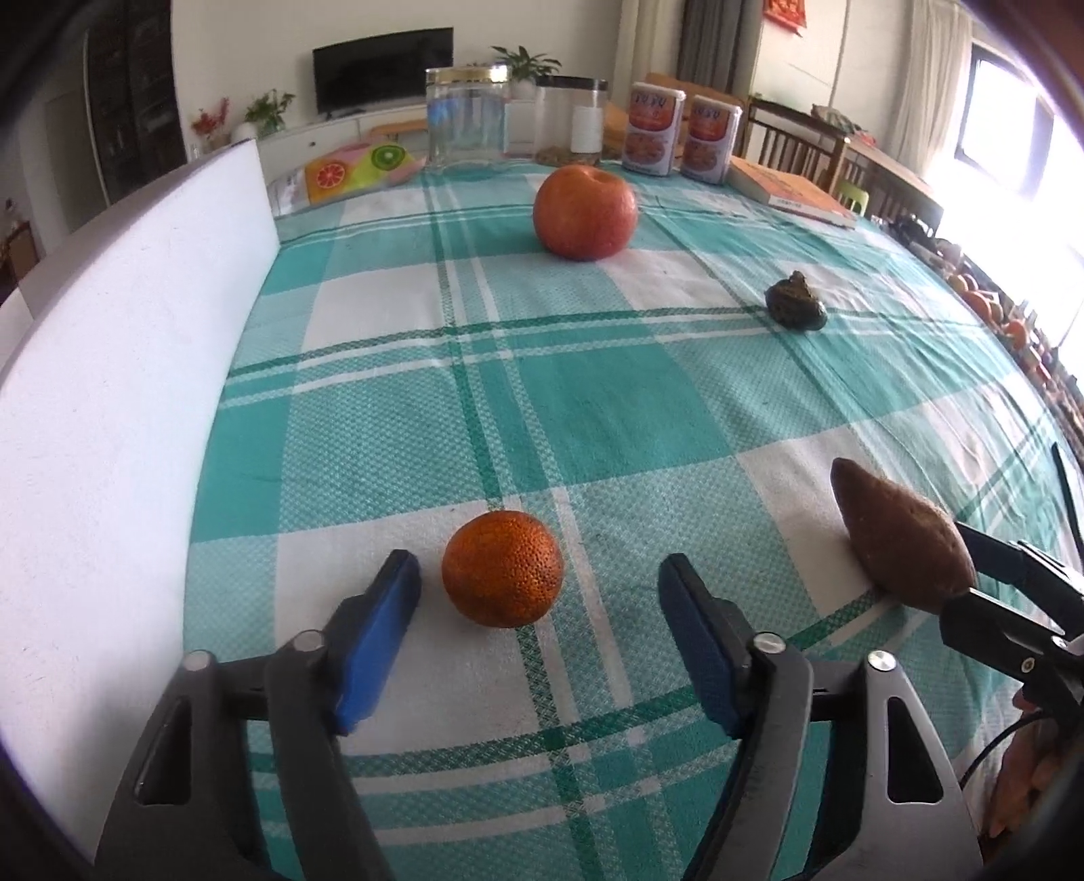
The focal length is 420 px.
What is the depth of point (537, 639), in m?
0.113
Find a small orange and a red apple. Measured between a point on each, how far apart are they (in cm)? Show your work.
Small orange: pixel (502, 567), depth ≈ 9.8 cm
Red apple: pixel (585, 209), depth ≈ 21.7 cm
Offset across the image ≈ 17.4 cm
Depth offset = 21.7 − 9.8 = 11.9 cm
Total distance = √(offset across the image² + depth offset²) = √(17.4² + 11.9²) = 21.1 cm
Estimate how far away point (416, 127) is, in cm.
175.3
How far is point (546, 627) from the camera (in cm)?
11.5
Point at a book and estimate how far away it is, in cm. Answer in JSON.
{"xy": [773, 188], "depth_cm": 40.5}
